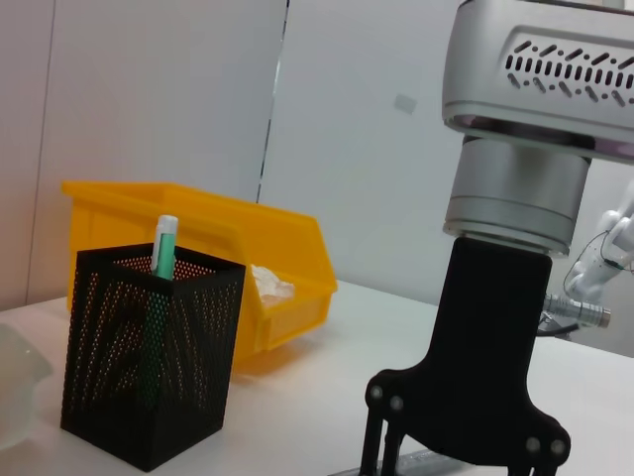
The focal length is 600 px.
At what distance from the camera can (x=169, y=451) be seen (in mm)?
352

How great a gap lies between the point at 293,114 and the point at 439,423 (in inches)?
27.26

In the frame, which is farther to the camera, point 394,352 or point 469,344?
point 394,352

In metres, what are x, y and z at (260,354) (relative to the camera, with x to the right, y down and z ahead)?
(-0.045, 0.102, 0.536)

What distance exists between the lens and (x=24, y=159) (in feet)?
1.75

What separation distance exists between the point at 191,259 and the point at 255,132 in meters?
0.50

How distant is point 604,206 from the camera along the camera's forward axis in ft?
7.22

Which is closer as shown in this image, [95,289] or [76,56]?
[95,289]

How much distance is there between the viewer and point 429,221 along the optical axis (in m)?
0.83

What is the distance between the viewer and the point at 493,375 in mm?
229

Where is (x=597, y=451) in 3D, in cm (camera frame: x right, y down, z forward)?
(21.9, 16.1, 46.4)

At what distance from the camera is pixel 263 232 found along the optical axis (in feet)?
1.92

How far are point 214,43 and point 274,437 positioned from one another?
50.8cm

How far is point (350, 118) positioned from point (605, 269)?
4.244 feet

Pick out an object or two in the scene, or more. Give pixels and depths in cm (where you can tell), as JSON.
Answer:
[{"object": "yellow trash can", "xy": [203, 243], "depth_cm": 46.8}, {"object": "green-and-white stick", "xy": [163, 249], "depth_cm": 38.2}, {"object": "paper ball", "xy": [269, 288], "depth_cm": 52.9}, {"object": "black mesh pen holder", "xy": [150, 368]}]

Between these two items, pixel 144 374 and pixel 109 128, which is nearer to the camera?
pixel 144 374

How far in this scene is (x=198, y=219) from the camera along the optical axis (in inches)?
18.28

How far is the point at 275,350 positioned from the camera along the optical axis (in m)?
0.55
